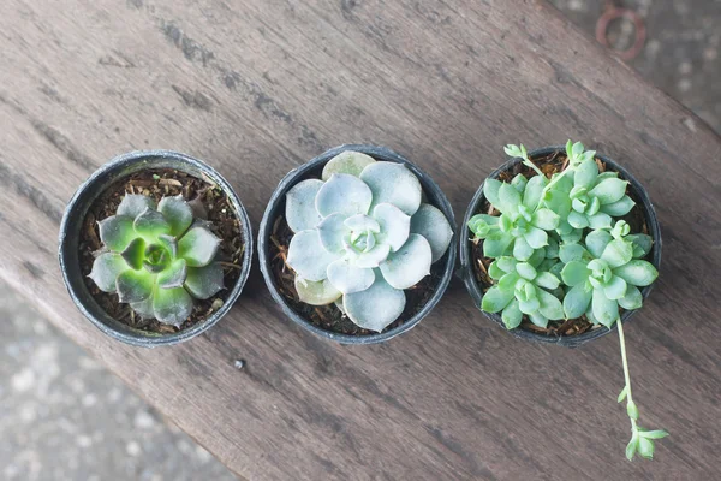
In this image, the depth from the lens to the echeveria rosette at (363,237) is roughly 41.0 cm.
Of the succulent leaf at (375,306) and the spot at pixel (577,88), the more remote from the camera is the spot at pixel (577,88).
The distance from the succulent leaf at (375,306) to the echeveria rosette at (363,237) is 3.1 cm.
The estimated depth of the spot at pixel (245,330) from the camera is 49.1 cm.
